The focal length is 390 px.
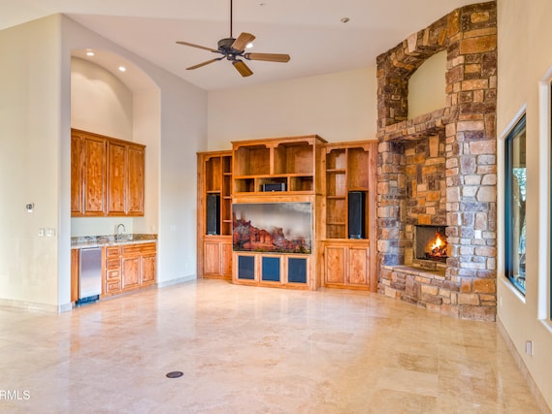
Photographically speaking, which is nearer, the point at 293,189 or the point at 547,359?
the point at 547,359

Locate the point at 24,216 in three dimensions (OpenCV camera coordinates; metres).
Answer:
(-3.74, 0.14, 5.78)

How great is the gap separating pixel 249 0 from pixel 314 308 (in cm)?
442

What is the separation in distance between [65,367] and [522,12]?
5.35m

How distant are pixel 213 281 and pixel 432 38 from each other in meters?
5.94

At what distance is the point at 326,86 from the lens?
26.2 feet

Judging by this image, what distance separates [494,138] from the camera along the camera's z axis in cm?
526

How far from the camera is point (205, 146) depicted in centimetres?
898

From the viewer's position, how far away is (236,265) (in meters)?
7.89

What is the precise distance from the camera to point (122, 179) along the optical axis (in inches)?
279

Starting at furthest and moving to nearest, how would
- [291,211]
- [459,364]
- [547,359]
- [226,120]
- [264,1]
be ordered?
[226,120]
[291,211]
[264,1]
[459,364]
[547,359]

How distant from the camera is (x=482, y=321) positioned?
5.20 m

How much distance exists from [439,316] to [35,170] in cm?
614

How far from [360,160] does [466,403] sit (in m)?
5.26

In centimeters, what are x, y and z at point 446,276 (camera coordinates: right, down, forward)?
(243, 99, 560)

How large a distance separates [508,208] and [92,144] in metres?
6.19

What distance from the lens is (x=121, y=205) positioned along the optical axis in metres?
7.04

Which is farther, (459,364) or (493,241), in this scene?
(493,241)

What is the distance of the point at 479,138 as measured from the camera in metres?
5.33

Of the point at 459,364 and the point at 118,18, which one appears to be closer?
the point at 459,364

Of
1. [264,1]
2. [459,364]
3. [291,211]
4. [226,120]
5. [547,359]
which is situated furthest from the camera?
[226,120]

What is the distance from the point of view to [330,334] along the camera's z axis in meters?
4.60

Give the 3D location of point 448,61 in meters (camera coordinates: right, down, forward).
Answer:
(2.49, -2.10, 5.69)
